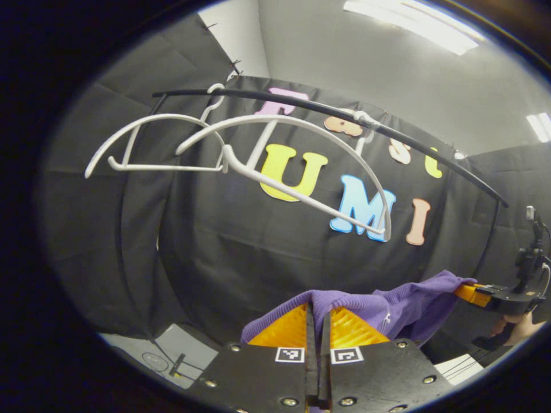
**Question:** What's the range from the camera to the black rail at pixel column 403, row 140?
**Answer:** Its depth is about 23.9 centimetres.

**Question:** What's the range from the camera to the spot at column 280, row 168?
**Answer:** Its depth is about 89.9 centimetres.

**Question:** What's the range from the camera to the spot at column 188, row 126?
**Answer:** Its depth is about 89.7 centimetres.

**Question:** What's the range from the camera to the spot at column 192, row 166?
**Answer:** Its depth is about 88.8 centimetres.

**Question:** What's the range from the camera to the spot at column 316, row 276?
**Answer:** Its depth is about 68.7 centimetres.

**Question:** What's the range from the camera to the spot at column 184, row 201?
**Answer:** Its depth is about 82.4 centimetres.

